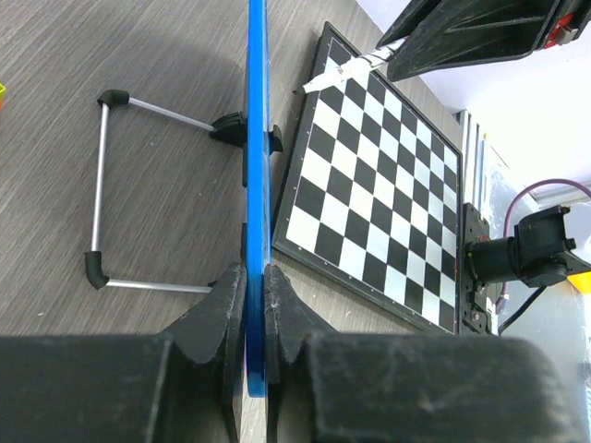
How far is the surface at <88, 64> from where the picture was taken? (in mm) 300 mm or so.
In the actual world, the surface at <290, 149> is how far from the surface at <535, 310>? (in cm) It's about 59.7 cm.
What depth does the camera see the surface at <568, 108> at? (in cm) About 74.0 cm.
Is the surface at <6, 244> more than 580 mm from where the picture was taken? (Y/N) N
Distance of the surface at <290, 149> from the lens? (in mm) Approximately 421 mm.
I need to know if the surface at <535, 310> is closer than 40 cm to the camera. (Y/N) N
